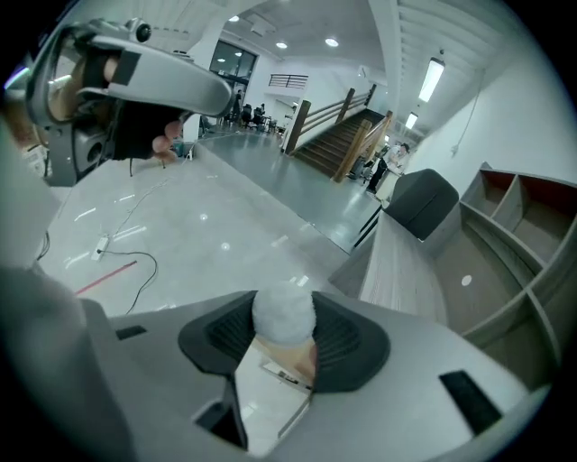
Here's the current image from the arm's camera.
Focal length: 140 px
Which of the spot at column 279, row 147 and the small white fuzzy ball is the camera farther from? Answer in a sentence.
Between the spot at column 279, row 147 and the small white fuzzy ball, the more distant from the lens is the spot at column 279, row 147.
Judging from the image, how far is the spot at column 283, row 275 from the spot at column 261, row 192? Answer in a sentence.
The distance from the spot at column 283, row 275 to the spot at column 261, row 192 is 3 ft.
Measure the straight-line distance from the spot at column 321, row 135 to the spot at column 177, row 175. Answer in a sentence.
The real-world distance between the spot at column 321, row 135 and the spot at column 177, row 175 is approximately 11 ft.
